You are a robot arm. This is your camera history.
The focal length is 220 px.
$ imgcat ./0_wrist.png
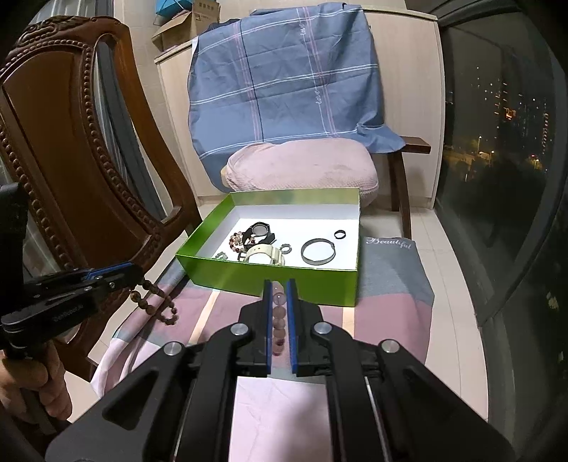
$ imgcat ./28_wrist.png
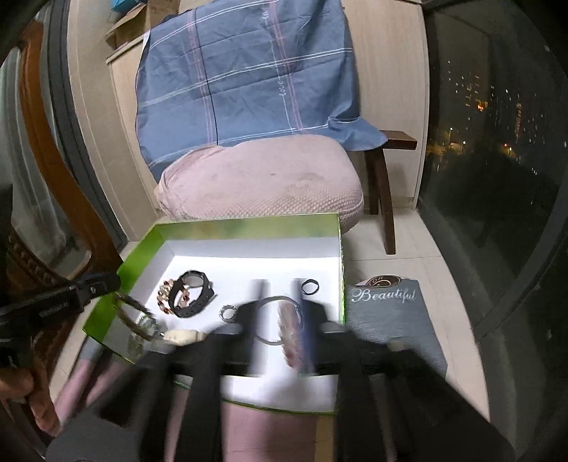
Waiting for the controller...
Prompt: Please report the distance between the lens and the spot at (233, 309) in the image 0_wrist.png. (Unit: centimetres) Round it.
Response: 30 cm

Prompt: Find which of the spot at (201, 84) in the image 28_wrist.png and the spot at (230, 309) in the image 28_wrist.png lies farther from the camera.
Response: The spot at (201, 84) in the image 28_wrist.png

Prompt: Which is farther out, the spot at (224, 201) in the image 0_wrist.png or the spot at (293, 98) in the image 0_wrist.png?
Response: The spot at (293, 98) in the image 0_wrist.png

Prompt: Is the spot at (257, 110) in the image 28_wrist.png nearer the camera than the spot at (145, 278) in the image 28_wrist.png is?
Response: No

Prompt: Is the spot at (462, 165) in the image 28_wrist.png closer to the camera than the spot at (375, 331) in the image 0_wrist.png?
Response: No

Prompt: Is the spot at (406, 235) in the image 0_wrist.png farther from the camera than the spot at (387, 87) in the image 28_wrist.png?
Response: Yes

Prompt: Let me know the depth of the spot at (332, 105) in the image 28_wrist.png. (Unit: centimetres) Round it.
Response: 73 cm

